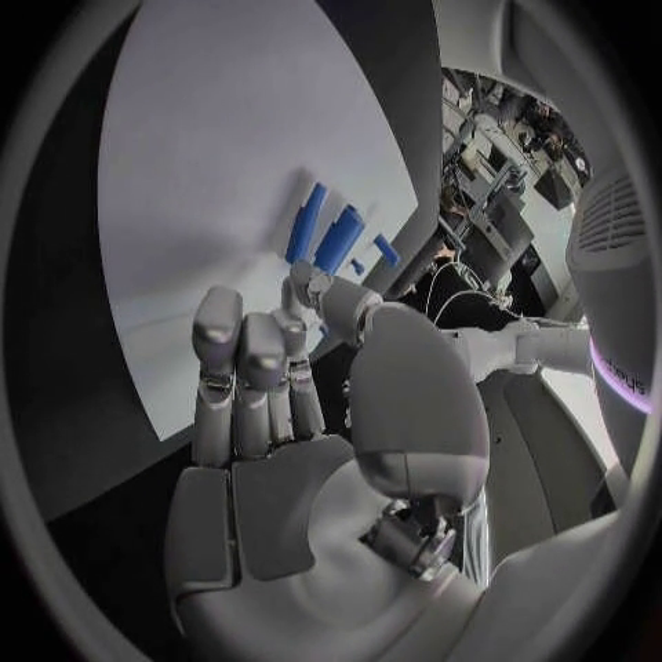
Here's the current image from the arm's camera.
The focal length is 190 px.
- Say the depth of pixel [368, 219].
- Approximately 20.8 cm.
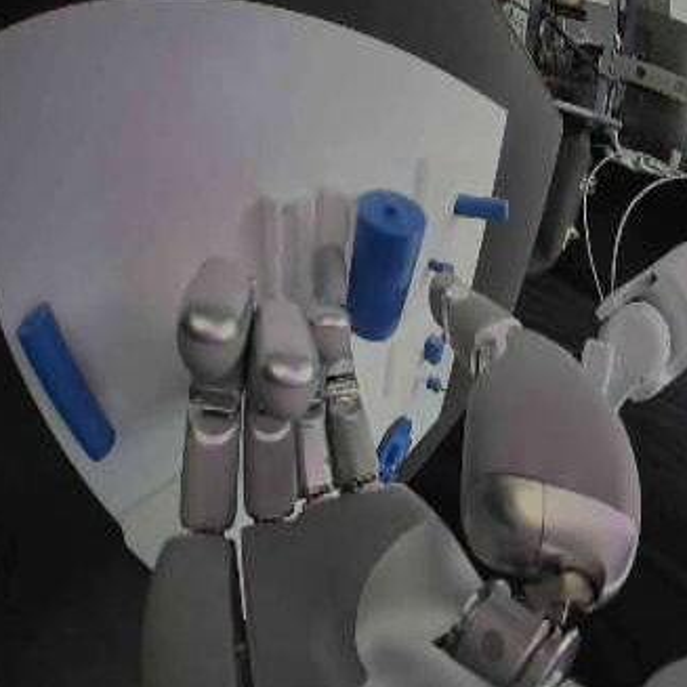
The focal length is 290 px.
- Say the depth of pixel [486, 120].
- Approximately 21.2 cm.
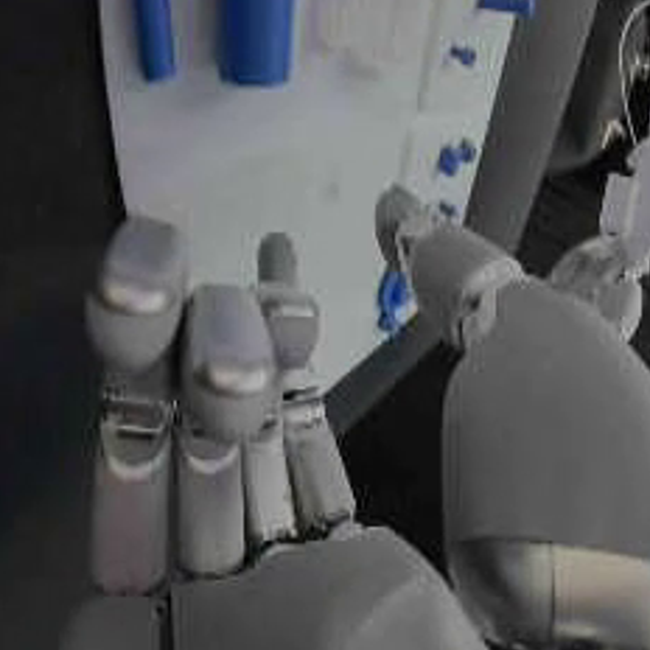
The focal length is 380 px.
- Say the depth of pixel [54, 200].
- Approximately 13.5 cm.
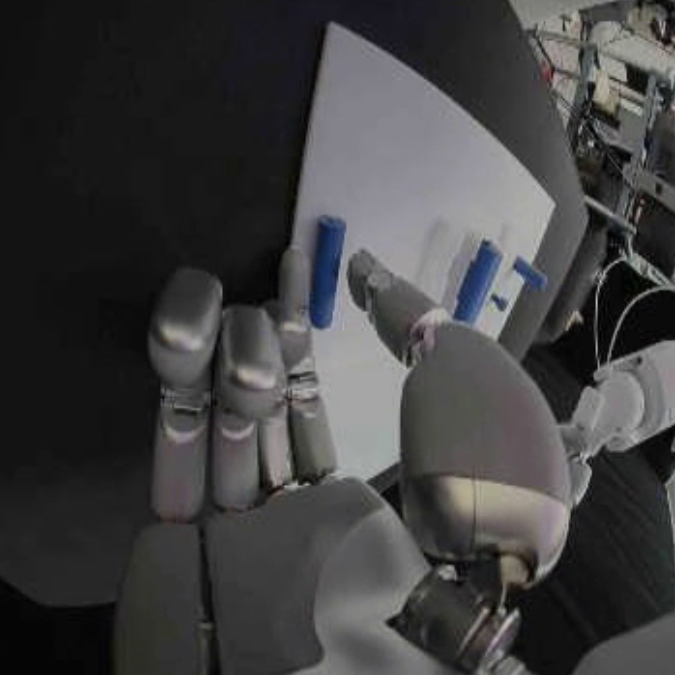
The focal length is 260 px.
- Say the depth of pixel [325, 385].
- Approximately 19.9 cm.
